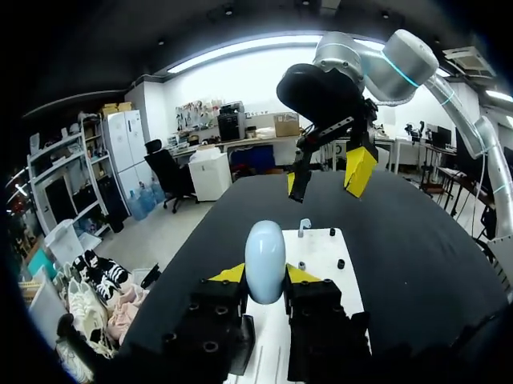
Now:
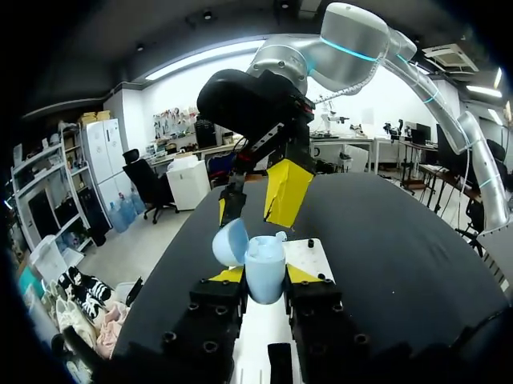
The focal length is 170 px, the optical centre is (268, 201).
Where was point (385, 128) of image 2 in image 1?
[406, 129]
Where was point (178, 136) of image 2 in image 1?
[200, 128]
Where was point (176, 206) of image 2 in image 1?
[197, 197]
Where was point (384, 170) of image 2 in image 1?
[404, 171]
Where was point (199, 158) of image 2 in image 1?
[222, 151]
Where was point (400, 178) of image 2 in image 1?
[419, 180]
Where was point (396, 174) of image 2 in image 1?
[415, 177]
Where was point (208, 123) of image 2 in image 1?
[231, 117]
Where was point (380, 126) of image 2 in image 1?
[401, 126]
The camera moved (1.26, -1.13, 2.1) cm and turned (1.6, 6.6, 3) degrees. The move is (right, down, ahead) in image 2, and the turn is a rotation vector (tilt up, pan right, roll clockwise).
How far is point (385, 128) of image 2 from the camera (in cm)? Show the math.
In image 1: (406, 129)
Lens distortion: too large to triangulate
Depth ≈ 224.8 cm
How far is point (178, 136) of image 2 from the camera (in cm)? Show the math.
In image 1: (200, 128)
Lens distortion: too large to triangulate
Depth ≈ 277.3 cm
